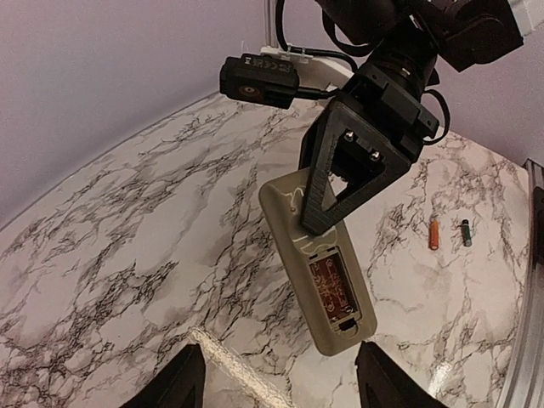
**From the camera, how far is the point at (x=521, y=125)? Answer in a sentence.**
From where the picture was taken, the point at (x=521, y=125) is about 43.6 centimeters away.

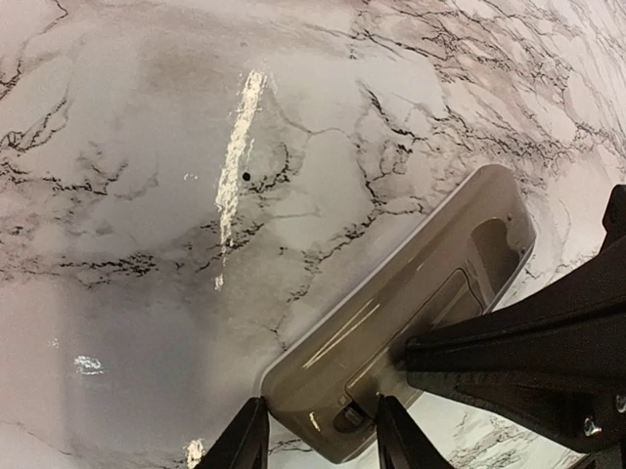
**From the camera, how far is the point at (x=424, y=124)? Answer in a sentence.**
From where the picture was taken, the point at (x=424, y=124) is about 12.5 centimeters away.

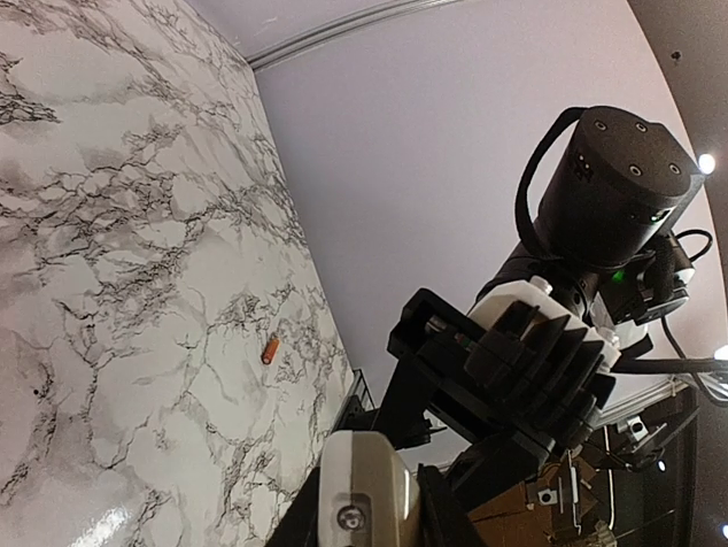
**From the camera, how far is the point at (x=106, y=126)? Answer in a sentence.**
From where the picture was taken, the point at (x=106, y=126) is about 25.7 centimeters away.

